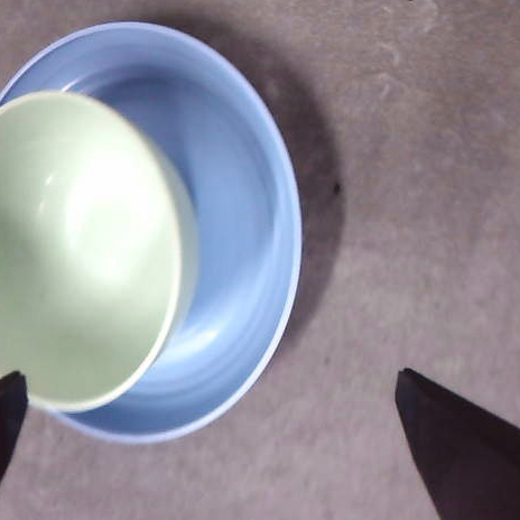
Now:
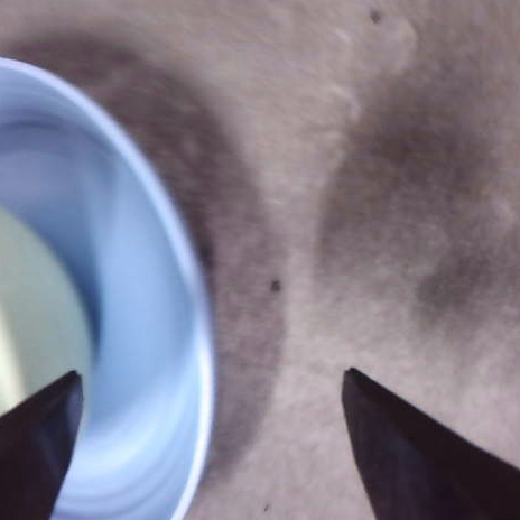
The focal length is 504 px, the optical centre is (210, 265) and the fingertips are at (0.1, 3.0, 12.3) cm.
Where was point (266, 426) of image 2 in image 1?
[327, 297]
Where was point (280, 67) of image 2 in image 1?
[342, 31]
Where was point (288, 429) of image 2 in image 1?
[345, 296]
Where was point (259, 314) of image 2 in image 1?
[323, 211]
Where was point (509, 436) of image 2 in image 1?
[505, 273]
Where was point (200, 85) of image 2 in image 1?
[280, 46]
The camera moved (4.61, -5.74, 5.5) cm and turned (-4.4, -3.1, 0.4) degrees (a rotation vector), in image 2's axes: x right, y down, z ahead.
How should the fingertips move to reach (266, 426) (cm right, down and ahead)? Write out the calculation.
Same point in image 1: (327, 297)
Lens distortion: small
Corrected for the turn = (327, 297) rotated by (4.4, 3.1, -0.4) degrees = (356, 257)
Shift in y = 257 - 426 = -169 px
Pixels from centre = 257 - 265 = -8 px
Depth = (focal length · move down - pixels from centre · move ahead) / shift = (504 · (-5.74) - (-8) · 5.5) / (-169) = (-2892.96 - (-44)) / (-169) = -2848.96 / (-169) = 16.9 cm
Right of the camera = (x - centre x) · depth / focal length = (266 - 210) · 16.9 / 504 = 1.9 cm
Down from the camera = (y - centre y) · depth / focal length = (426 - 265) · 16.9 / 504 = 5.4 cm
Offset = (right, down, depth) - fingertips = (1.9, 5.4, 16.9) - (0.1, 3.0, 12.3) = (1.8, 2.4, 4.6) cm
If I closed now, would that point be between the fingertips? no
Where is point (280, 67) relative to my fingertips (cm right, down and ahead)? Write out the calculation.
Same point in image 1: (342, 31)
Lens distortion: small
Corrected for the turn = (342, 31) rotated by (4.4, 3.1, -0.4) degrees = (376, -23)
Shift in x = 376 - 280 = 96 px
Pixels from centre = 376 - 210 = 166 px
Depth = (focal length · move right - pixels from centre · move ahead) / shift = (504 · 4.61 - 166 · 5.5) / 96 = (2323.44 - 913) / 96 = 1410.44 / 96 = 14.7 cm
Right of the camera = (x - centre x) · depth / focal length = (280 - 210) · 14.7 / 504 = 2.0 cm
Down from the camera = (y - centre y) · depth / focal length = (67 - 265) · 14.7 / 504 = -5.8 cm
Offset = (right, down, depth) - fingertips = (2.0, -5.8, 14.7) - (0.1, 3.0, 12.3) = (1.9, -8.8, 2.4) cm
If I closed now, would that point be between the fingertips? no
